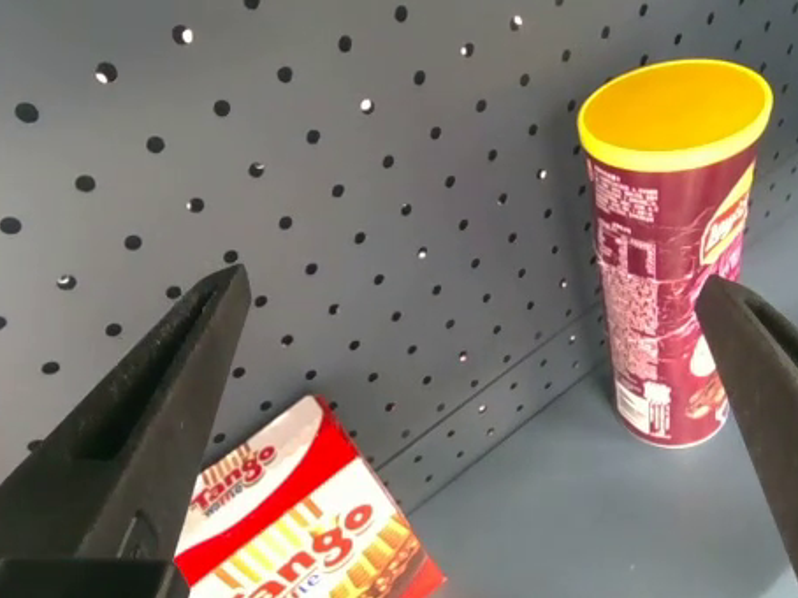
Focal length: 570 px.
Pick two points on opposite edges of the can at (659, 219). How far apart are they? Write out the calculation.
Physical size ≈ 20.6 cm
Opposite edges: (629, 427), (683, 60)
Size in the image = √((683 − 629)² + (427 − 60)²) = 371 px
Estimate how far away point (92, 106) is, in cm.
18.4
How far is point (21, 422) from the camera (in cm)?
21.9
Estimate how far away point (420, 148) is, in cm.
26.0
